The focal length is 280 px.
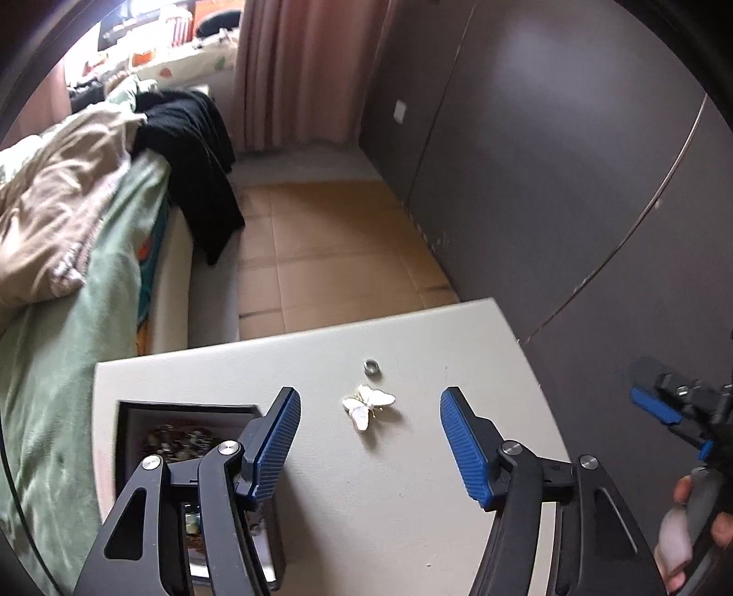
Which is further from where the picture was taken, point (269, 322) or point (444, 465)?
point (269, 322)

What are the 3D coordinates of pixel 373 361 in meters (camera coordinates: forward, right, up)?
(0.242, 0.004, -0.037)

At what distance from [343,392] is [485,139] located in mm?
779

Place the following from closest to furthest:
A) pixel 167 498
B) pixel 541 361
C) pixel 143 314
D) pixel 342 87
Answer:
pixel 167 498, pixel 143 314, pixel 541 361, pixel 342 87

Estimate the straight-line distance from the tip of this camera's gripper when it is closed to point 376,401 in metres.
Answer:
0.10

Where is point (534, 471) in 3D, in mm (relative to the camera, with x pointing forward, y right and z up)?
(61, 47, -43)

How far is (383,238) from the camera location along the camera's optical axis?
1.01 m

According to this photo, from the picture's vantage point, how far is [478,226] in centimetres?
75.4

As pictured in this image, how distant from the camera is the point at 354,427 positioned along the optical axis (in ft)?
0.69

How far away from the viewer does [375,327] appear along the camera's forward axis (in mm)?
263

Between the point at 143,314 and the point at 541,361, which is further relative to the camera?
the point at 541,361

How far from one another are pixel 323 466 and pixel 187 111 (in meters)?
0.94

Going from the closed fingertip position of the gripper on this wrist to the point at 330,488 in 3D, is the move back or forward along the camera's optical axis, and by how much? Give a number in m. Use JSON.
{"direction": "forward", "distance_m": 0.050}

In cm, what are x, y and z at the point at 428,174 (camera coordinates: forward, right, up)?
(92.6, 22.0, 53.1)

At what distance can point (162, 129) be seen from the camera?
1.300 ft

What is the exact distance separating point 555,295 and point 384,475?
0.57m

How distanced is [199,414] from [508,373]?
27.2 cm

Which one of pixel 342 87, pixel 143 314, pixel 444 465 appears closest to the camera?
pixel 444 465

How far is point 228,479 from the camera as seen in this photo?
0.06m

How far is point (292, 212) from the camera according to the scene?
1.01 metres

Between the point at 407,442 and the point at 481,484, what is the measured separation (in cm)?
15.2

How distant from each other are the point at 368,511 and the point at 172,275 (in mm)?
586

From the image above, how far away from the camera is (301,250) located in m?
0.91

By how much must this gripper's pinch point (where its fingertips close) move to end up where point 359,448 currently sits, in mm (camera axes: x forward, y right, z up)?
(71, -7, -65)

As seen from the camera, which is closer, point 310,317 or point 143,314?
point 143,314

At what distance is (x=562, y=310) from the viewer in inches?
21.00

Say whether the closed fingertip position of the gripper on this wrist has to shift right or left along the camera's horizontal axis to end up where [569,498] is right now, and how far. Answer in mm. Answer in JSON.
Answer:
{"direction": "right", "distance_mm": 60}
